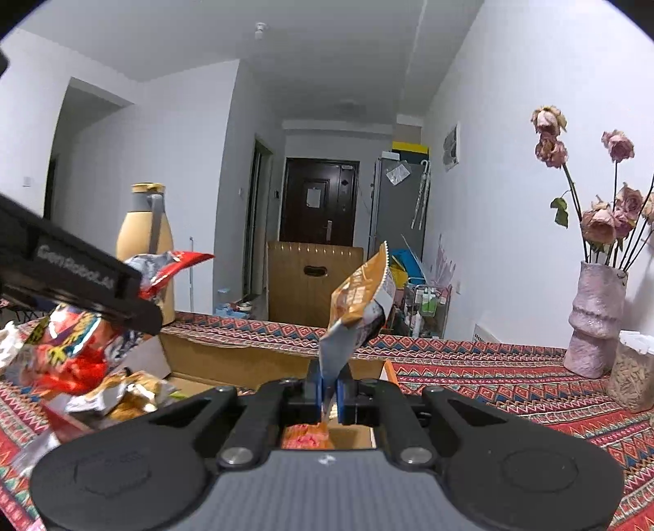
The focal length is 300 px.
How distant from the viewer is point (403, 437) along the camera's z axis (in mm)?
62

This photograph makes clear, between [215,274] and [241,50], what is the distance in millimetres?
2305

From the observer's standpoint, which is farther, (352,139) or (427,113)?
(352,139)

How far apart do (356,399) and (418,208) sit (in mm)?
3132

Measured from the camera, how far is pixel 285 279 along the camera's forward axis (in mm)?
1193

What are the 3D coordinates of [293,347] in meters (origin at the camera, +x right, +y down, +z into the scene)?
(-0.066, 0.101, 0.576)

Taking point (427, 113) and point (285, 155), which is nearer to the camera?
point (427, 113)

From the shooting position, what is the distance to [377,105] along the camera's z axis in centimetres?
348.8

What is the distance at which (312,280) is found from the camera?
121.4 centimetres

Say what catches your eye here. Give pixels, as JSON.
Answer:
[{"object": "jar", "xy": [634, 372]}]

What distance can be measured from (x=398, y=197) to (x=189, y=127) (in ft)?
7.436

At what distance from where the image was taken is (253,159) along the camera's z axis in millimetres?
3423

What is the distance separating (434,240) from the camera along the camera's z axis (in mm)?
2558

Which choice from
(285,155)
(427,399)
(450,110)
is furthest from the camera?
(285,155)

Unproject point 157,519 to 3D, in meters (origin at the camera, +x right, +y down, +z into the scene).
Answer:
(-0.028, 0.036, 0.033)

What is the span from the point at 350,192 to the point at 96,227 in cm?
376.4

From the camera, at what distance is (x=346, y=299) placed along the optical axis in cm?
10.1

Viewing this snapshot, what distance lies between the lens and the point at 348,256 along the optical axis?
125.5 centimetres
